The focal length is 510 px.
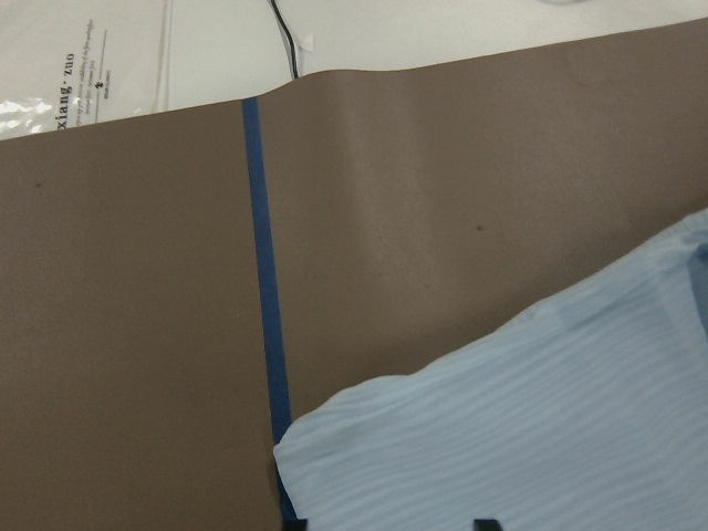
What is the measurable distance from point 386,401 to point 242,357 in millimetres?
80

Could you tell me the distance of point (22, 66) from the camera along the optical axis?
1.573ft

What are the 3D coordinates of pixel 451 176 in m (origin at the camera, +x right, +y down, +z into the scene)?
(0.056, -0.053, 0.298)

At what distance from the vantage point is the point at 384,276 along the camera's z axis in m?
0.28

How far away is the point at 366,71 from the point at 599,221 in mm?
167

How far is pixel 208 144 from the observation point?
0.32 m

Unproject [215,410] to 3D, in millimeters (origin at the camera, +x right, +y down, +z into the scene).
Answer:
(-71, 73, 262)

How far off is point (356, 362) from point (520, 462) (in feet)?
0.30

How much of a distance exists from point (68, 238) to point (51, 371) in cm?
7.8

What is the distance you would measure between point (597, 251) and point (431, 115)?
0.12 meters

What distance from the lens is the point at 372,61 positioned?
17.66 inches

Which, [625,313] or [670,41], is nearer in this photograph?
[625,313]

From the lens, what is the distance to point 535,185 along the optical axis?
293 millimetres

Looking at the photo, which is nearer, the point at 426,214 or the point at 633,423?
the point at 633,423

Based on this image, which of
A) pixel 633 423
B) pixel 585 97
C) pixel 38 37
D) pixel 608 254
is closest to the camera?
pixel 633 423

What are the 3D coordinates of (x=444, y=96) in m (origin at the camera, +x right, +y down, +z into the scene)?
(0.055, -0.106, 0.317)

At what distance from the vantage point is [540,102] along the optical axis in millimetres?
311

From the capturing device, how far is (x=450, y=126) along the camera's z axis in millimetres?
309

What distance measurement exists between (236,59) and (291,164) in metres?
0.21

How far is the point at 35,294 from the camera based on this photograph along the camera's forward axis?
0.955 ft

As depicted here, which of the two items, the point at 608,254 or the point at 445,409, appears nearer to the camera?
the point at 445,409

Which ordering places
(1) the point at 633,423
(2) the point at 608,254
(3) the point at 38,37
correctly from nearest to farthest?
(1) the point at 633,423 < (2) the point at 608,254 < (3) the point at 38,37

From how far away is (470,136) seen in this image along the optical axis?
1.005ft
